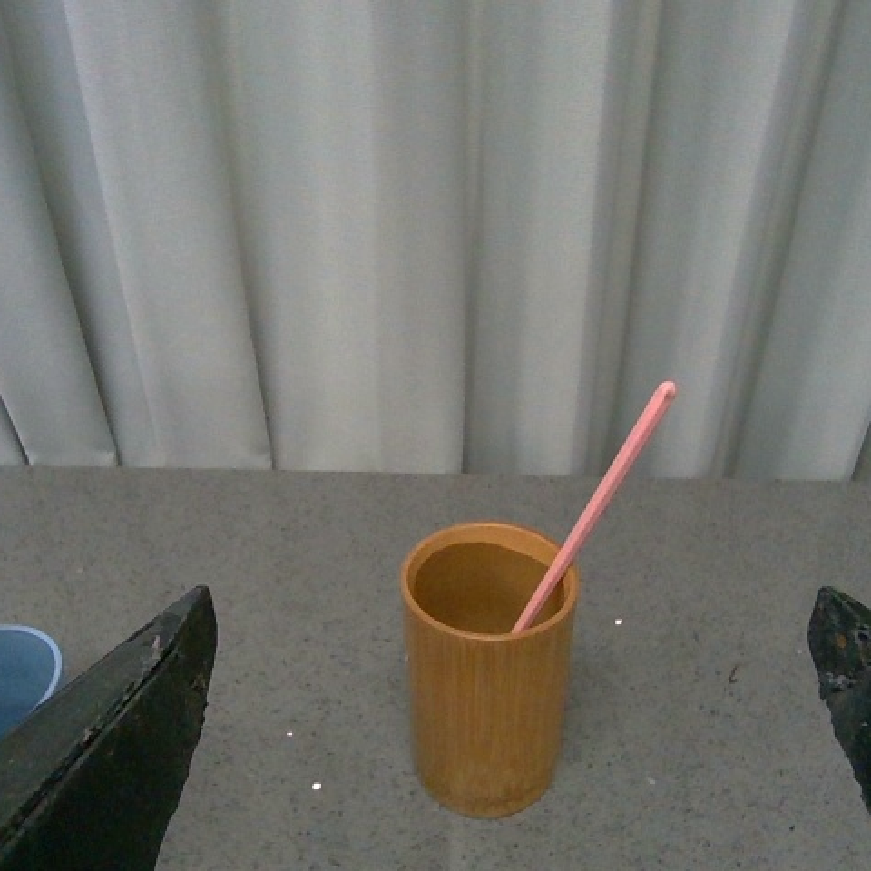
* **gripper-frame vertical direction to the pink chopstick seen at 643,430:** down
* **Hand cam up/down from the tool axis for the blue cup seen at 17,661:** down
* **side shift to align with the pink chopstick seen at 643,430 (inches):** right by 3
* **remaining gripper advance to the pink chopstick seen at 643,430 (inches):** 7
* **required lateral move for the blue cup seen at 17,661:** left
